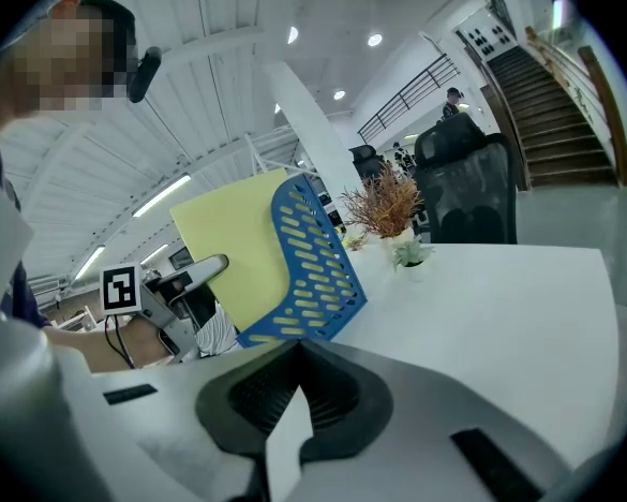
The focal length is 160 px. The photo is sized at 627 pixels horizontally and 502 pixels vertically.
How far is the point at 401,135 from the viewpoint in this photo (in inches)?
239.99

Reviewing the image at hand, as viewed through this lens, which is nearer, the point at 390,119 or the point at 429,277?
the point at 429,277

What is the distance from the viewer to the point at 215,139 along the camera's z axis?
208.3 centimetres

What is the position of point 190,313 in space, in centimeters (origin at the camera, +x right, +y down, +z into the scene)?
(-19.9, 10.2, 21.0)

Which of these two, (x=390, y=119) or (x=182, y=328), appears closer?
(x=182, y=328)

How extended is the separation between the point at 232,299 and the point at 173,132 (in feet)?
8.557

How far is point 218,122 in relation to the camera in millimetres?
1771

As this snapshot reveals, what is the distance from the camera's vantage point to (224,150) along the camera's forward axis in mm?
2372

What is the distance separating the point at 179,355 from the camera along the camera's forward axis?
0.160 m

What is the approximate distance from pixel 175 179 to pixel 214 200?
2.706 meters

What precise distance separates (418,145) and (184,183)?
3.800m

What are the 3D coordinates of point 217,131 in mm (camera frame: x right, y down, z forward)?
(-1454, -1865, 1925)

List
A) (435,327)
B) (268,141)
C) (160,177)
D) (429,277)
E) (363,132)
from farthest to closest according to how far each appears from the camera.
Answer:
1. (363,132)
2. (160,177)
3. (268,141)
4. (429,277)
5. (435,327)

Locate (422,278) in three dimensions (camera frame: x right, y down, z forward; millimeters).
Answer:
(250, 61, 331)

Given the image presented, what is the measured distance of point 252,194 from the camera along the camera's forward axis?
272mm

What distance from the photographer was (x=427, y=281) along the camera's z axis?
31.8cm

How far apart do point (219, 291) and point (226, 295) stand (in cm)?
1.4

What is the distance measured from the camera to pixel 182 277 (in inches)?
7.08

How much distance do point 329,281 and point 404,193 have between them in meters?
0.282

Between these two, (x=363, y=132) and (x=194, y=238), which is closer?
(x=194, y=238)

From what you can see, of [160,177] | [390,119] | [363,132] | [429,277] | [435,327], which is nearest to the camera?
[435,327]

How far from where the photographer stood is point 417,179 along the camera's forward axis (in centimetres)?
76.4

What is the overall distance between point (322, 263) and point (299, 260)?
0.048 meters
